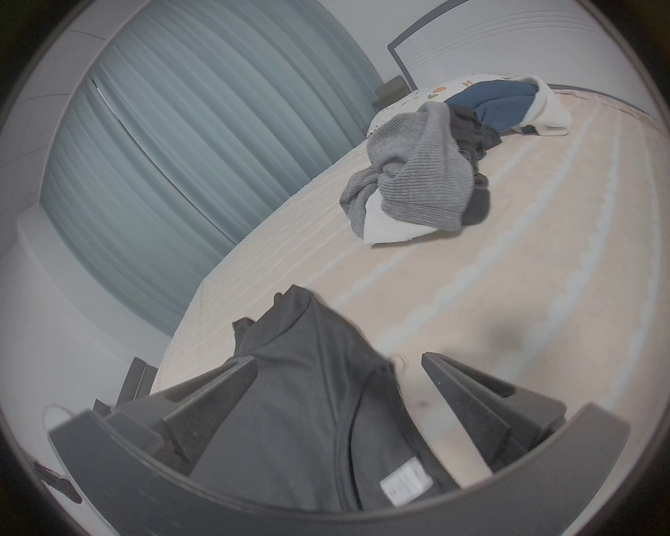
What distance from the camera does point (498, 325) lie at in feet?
0.330

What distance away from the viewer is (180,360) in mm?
436

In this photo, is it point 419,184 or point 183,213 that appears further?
point 183,213

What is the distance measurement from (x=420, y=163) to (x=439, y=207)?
0.147 feet

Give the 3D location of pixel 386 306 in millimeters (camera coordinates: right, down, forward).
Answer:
(51, 37, 172)

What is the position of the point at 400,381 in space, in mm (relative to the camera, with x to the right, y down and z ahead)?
(50, 86, 120)

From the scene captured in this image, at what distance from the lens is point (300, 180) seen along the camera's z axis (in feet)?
4.014

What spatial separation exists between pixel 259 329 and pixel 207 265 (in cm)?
146.3

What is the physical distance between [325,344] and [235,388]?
100 millimetres

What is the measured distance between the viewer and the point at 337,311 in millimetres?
206

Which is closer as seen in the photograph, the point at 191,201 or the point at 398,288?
the point at 398,288

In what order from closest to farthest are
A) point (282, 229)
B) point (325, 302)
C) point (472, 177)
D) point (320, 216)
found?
point (472, 177) → point (325, 302) → point (320, 216) → point (282, 229)

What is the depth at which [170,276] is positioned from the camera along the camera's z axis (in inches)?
50.61

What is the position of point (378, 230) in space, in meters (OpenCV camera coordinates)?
(0.054, -0.046, 0.218)

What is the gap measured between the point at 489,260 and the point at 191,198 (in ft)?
5.199

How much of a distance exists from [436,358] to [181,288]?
196.5 centimetres

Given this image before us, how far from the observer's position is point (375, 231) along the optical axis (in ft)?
0.724

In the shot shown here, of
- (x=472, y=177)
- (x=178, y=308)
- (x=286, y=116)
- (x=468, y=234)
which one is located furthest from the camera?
(x=178, y=308)

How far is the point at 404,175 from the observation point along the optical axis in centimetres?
15.4

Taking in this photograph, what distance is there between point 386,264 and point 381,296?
44 mm

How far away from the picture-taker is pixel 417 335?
0.136 metres

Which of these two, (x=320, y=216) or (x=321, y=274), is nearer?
(x=321, y=274)

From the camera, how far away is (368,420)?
0.106m
